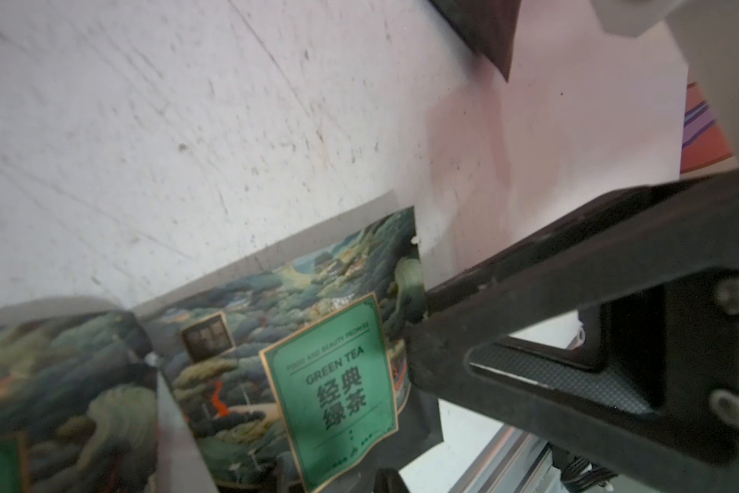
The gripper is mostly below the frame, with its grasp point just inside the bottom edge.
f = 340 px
The straight-line distance between the gripper tips and the green label at <332, 407> is 20 mm.
